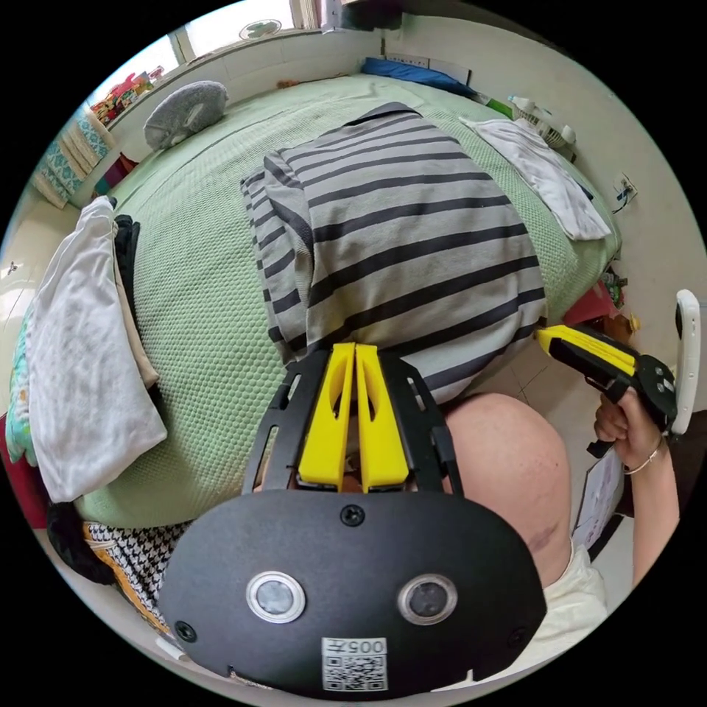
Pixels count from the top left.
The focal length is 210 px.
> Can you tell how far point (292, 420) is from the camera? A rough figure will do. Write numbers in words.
eight centimetres
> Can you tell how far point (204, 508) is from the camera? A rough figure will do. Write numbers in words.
eighteen centimetres
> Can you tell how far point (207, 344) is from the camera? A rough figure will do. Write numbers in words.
eighteen centimetres
